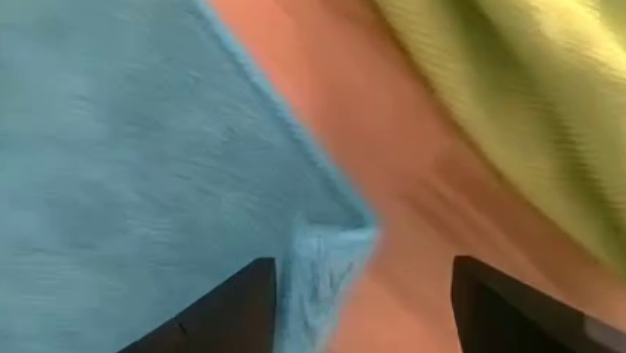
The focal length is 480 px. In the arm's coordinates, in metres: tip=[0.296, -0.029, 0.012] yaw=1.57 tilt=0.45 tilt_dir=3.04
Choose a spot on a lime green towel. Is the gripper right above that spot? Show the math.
Lime green towel: at (597, 104)
Going straight down, the gripper lands at: (358, 270)
Error right in the picture ≈ 0.049 m
Error up in the picture ≈ 0.038 m
Picture right, in the arm's axes = (cos(yaw), sin(yaw)) = (cos(1.57), sin(1.57)) = (0.001, 1.000)
Picture up, in the arm's axes = (-sin(yaw), cos(yaw)) = (-1.000, 0.001)
Move = error right × picture right + error up × picture up = 0.049 × (0.001, 1.000) + 0.038 × (-1.000, 0.001) = (-0.038, 0.049) m
Target = tip + move = (0.296, -0.029) + (-0.038, 0.049) = (0.258, 0.020) m
Length of the move = √((-0.038)² + 0.049²) = 0.062 m
Lined up (within 0.02 m)? 0.062 ≥ 0.02, so no
